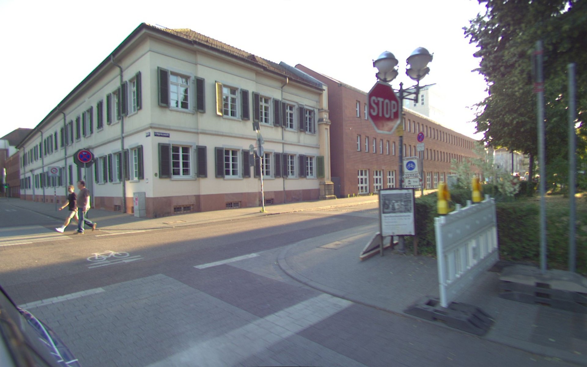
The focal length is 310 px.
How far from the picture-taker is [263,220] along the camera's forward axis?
12.1 meters

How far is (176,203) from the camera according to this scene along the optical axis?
14897 millimetres

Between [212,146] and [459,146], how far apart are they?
164 ft

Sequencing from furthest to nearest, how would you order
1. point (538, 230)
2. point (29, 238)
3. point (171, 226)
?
point (171, 226)
point (29, 238)
point (538, 230)

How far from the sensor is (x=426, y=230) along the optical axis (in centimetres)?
603

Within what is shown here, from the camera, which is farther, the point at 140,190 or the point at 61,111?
the point at 61,111

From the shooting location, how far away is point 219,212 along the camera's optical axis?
15714mm

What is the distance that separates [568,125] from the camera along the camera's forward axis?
1555cm

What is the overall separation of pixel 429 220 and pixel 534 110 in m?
14.5

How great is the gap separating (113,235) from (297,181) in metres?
13.9

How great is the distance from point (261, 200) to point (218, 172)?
151 inches

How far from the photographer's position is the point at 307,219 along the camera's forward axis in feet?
39.5

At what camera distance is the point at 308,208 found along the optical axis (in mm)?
17651

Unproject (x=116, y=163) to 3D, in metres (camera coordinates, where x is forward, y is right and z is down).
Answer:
(17.96, -10.18, -1.06)

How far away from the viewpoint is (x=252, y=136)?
18363 millimetres

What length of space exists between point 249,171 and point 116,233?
28.7 feet

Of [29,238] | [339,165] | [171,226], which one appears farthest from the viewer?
[339,165]

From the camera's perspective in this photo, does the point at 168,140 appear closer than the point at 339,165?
Yes

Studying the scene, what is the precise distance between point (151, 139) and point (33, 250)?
785 cm

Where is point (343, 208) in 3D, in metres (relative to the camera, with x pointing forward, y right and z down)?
(16.75, 2.99, 1.40)

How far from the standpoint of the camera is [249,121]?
18216 mm

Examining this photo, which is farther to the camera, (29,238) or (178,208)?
(178,208)

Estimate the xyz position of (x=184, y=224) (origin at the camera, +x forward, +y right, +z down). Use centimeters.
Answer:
(1225, -419, 163)
